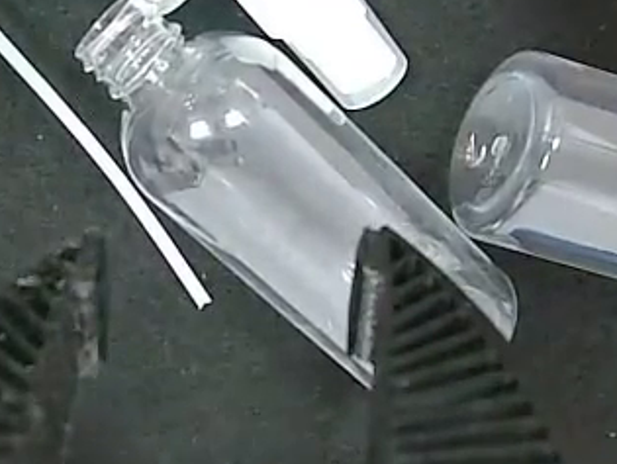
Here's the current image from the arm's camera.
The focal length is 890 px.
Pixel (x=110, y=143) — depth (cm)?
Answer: 20.7
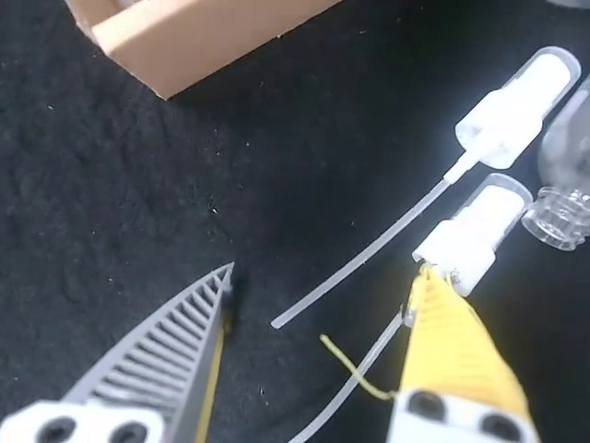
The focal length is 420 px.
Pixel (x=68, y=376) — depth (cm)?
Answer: 16.9
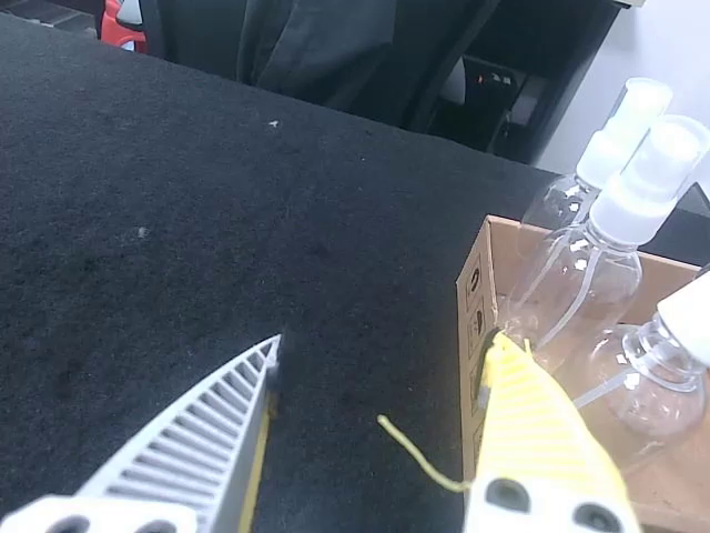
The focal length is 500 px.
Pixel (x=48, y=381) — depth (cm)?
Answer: 22.1
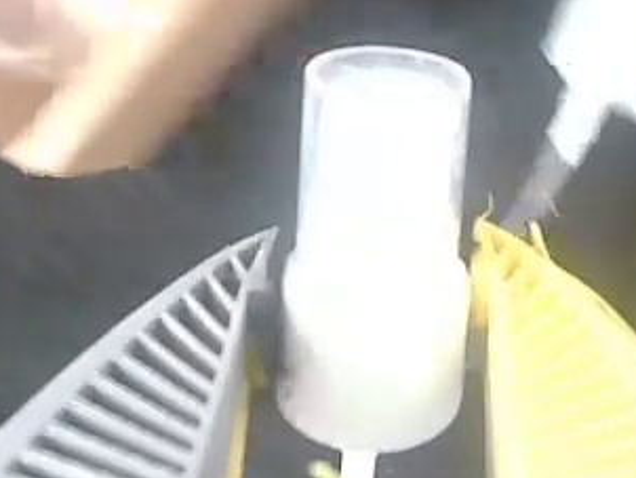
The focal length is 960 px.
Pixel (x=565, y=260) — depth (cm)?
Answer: 23.8
